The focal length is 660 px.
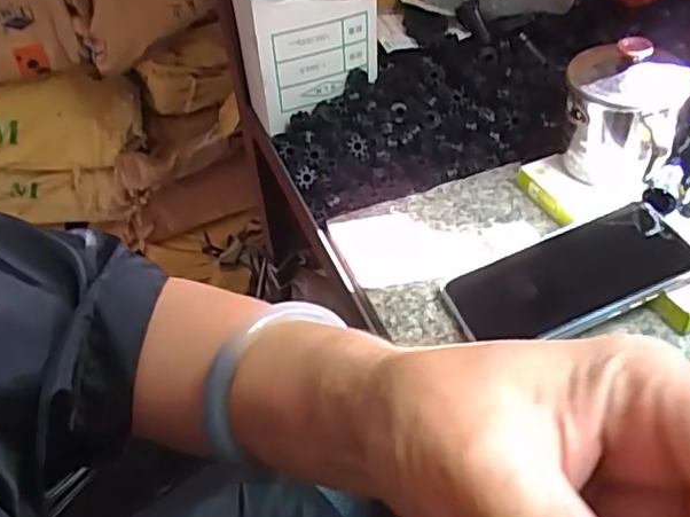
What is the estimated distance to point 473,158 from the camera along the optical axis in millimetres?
589

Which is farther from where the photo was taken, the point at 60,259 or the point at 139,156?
the point at 139,156

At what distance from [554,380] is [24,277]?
236 mm

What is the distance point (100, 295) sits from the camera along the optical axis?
290mm

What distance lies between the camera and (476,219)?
1.747ft

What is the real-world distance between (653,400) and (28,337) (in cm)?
24.0

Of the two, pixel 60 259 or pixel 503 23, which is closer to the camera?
pixel 60 259

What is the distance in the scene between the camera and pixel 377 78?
642 mm

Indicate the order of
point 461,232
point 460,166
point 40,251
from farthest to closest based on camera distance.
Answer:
point 460,166 → point 461,232 → point 40,251

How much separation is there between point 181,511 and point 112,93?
0.779 m

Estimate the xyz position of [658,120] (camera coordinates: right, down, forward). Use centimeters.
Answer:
(21.6, -9.5, 45.6)

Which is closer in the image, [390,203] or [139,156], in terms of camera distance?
[390,203]

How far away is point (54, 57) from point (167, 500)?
74.9cm

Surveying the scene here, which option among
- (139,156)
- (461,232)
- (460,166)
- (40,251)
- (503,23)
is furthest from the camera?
(139,156)

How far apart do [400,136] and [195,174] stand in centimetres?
76.8

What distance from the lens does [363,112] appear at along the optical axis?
62.2 cm

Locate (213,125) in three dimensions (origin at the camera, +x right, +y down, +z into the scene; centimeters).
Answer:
(-24.2, -24.6, 120.8)

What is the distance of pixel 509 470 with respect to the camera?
0.141 m

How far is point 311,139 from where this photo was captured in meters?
0.608

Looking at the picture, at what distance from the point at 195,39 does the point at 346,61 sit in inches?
21.93

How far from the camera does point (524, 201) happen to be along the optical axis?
53.8 centimetres

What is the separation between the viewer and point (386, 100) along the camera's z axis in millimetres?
632

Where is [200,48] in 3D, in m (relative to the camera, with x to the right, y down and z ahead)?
(-0.241, -0.349, 1.082)
